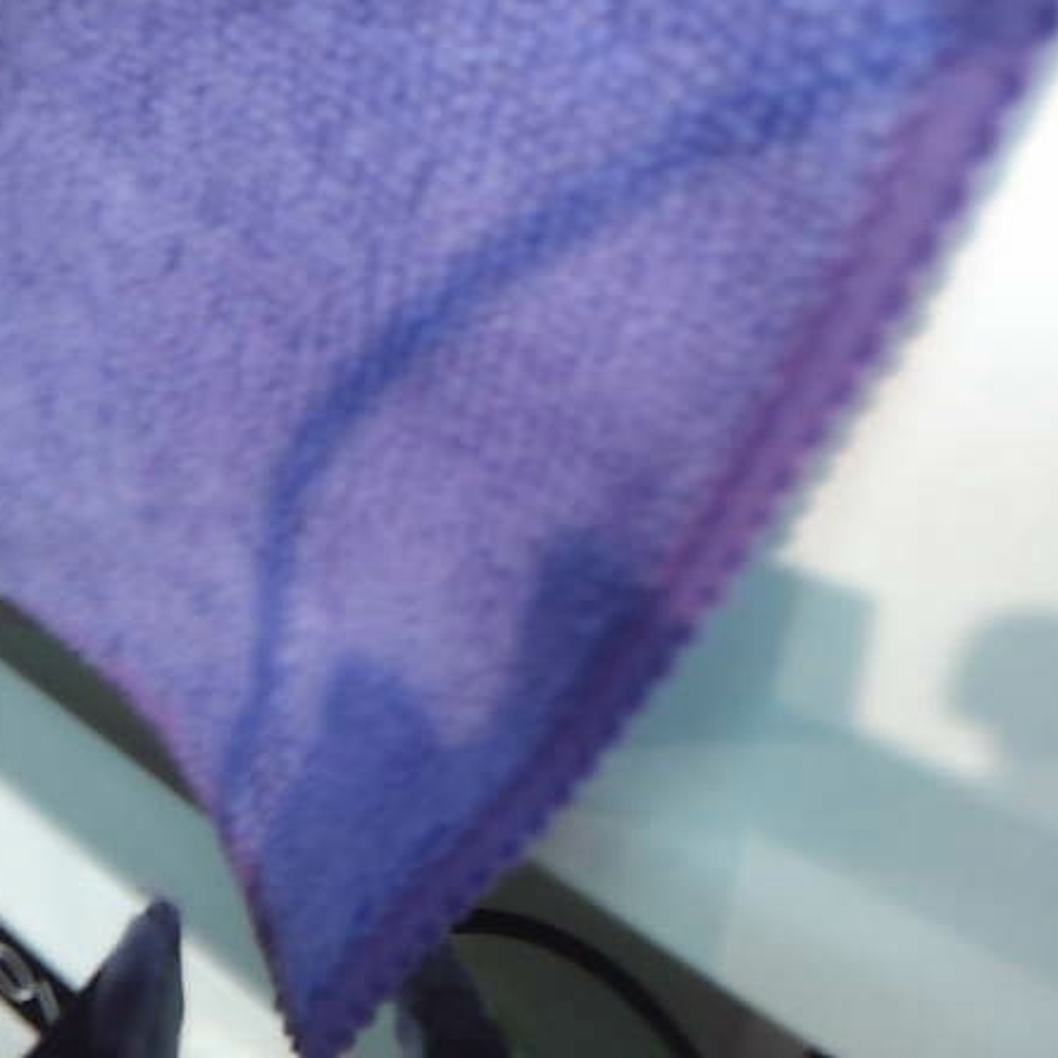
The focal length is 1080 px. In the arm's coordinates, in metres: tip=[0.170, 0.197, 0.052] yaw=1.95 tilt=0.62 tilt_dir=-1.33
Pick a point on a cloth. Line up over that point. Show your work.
Cloth: at (220, 272)
Going straight down, the gripper lands at: (364, 838)
Offset right in the image ≈ -0.020 m
Offset up in the image ≈ 0.050 m
Image right, in the arm's axes = (cos(yaw), sin(yaw)) = (cos(1.95), sin(1.95)) = (-0.370, 0.929)
Image up, in the arm's axes = (-sin(yaw), cos(yaw)) = (-0.929, -0.370)
Move = offset right × image right + offset up × image up = -0.020 × (-0.370, 0.929) + 0.050 × (-0.929, -0.370) = (-0.039, -0.037) m
Target = tip + move = (0.170, 0.197) + (-0.039, -0.037) = (0.131, 0.160) m
Length of the move = √((-0.039)² + (-0.037)²) = 0.054 m
Already lined up (within 0.02 m)? 0.054 ≥ 0.02, so no
